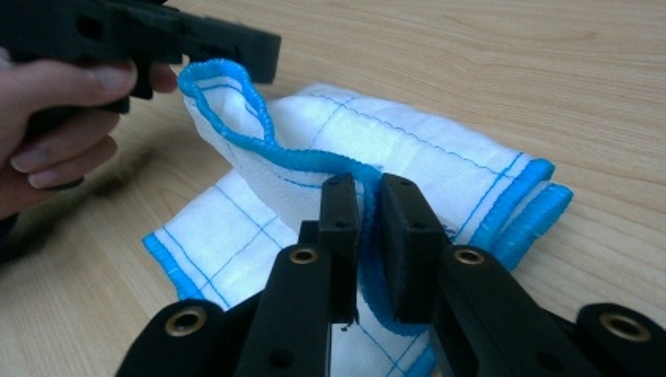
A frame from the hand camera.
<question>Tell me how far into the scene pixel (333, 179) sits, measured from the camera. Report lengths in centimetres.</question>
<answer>9.9 centimetres</answer>
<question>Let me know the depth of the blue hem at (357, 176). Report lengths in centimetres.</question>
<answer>10.3 centimetres</answer>
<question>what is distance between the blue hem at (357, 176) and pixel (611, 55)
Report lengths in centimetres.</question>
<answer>18.2 centimetres</answer>
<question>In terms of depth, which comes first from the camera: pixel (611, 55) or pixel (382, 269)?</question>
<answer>pixel (382, 269)</answer>
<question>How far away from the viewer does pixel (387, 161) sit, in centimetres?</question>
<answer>14.2 centimetres</answer>
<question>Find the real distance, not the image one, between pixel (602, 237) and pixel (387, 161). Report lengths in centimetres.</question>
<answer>8.7 centimetres</answer>
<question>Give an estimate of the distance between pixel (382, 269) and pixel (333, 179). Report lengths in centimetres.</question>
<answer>2.8 centimetres</answer>
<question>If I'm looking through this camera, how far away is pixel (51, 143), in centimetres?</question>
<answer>17.0 centimetres</answer>
